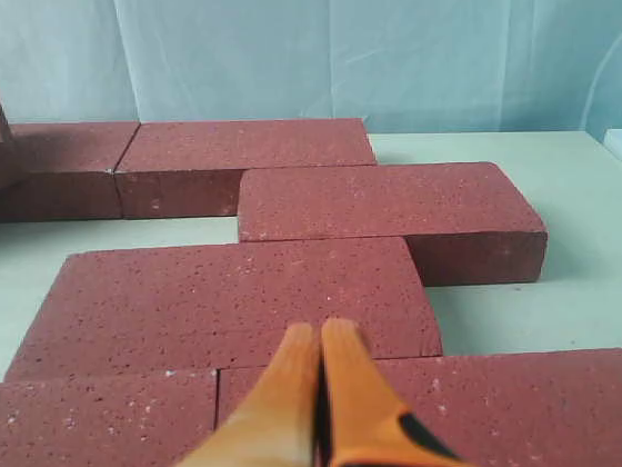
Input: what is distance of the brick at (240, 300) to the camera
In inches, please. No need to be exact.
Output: about 13 in
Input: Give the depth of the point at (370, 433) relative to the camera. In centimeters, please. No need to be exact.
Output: about 8 cm
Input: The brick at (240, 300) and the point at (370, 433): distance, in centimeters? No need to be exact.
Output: about 27 cm
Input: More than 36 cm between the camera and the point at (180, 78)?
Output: yes
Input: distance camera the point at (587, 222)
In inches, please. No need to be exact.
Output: about 20 in
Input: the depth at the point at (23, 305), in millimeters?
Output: about 416 mm
